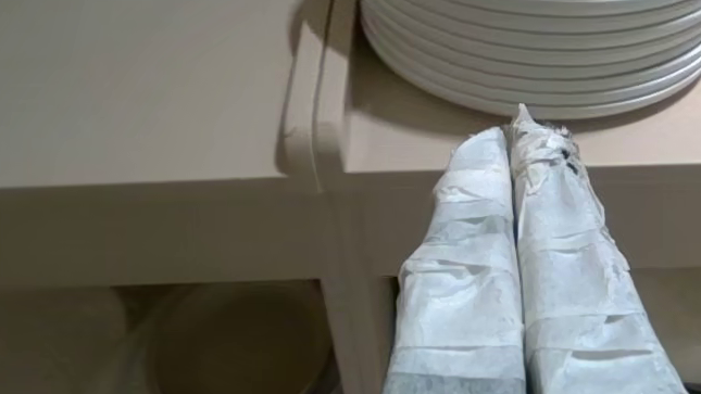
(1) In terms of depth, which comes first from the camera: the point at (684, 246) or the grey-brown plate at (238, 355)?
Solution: point at (684, 246)
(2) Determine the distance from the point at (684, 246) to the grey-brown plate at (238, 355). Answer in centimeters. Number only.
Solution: 51.9
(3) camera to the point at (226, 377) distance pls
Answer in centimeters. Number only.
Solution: 77.2
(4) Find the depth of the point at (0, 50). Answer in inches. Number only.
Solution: 19.8
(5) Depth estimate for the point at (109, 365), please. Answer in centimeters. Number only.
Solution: 80.8
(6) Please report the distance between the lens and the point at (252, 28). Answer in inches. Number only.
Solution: 19.3
